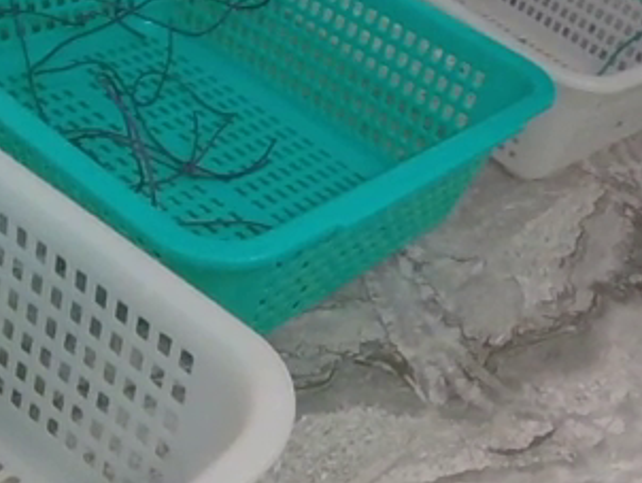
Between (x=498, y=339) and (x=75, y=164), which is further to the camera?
(x=498, y=339)

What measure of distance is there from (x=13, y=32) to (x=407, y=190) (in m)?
0.335

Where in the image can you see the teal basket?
[394,209]

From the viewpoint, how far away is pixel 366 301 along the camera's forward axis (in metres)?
0.458

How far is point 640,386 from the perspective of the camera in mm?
433

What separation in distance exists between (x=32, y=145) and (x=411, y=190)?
0.496ft

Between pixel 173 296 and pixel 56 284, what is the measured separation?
5.4cm

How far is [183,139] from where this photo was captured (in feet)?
1.784

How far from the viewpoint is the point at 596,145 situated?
1.928 ft

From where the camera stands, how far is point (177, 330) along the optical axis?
0.290m

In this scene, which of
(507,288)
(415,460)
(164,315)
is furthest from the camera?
(507,288)

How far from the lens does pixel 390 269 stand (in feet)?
1.576

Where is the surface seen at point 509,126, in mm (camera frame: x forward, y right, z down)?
(419, 96, -58)

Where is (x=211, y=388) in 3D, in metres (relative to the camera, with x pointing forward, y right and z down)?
(0.284, -0.035, 0.049)

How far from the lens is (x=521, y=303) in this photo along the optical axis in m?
0.473

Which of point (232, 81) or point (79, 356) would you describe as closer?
point (79, 356)

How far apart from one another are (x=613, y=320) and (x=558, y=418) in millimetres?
92

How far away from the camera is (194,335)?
0.286 meters
